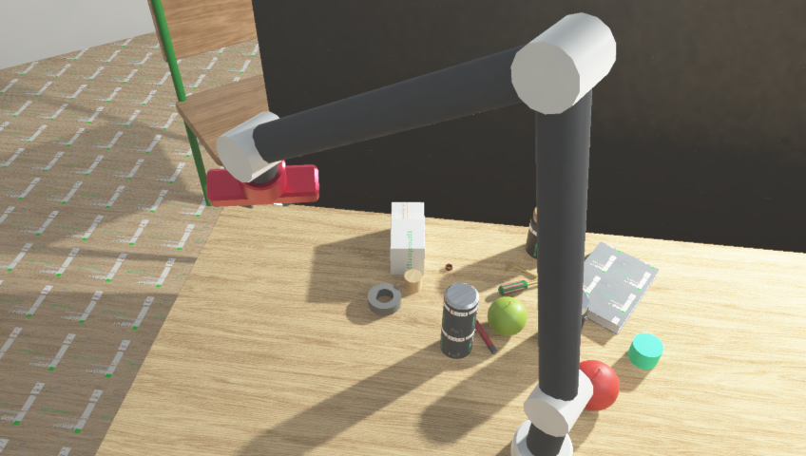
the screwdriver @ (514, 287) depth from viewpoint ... 111 cm
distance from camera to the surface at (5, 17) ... 299 cm
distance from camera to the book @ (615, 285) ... 110 cm
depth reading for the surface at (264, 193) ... 83 cm
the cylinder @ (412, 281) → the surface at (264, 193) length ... 36 cm
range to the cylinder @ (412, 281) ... 110 cm
